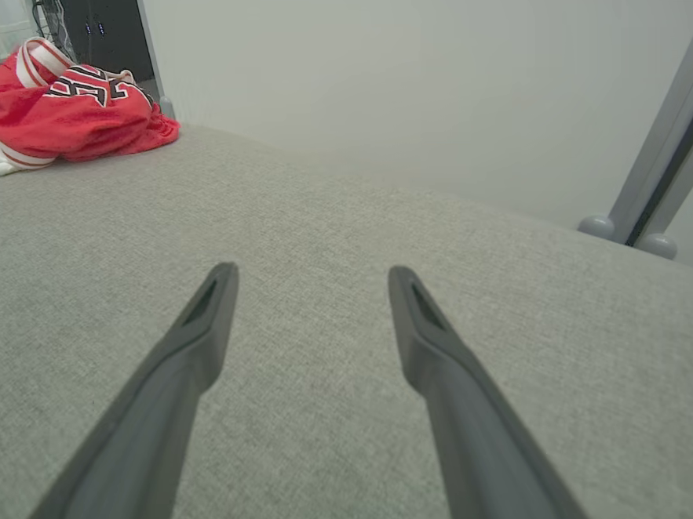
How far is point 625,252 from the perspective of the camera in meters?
0.27

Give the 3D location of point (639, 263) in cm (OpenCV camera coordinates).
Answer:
(18.7, 0.2, 25.4)

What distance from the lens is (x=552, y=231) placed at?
11.04 inches

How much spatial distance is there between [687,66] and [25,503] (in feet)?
2.02

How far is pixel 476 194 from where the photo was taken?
597 mm

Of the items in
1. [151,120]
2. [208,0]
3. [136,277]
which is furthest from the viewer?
[208,0]

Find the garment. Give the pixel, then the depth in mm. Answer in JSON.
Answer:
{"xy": [69, 110], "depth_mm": 321}

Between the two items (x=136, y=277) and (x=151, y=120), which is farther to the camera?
(x=151, y=120)

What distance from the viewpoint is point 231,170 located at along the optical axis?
0.34 meters

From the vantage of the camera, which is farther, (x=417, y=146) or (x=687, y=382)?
(x=417, y=146)

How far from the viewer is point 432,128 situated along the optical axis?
1.929 ft

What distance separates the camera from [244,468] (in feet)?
0.44

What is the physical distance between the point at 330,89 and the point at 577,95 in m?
0.37

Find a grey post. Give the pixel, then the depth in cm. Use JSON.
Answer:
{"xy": [682, 127], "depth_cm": 43.5}

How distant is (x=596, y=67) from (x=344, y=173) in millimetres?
332

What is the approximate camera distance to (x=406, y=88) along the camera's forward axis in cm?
57.8

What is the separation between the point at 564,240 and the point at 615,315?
80 millimetres

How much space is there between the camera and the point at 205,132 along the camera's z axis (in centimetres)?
44.6

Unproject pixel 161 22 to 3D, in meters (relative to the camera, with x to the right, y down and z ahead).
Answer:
(-0.413, -0.532, 0.810)
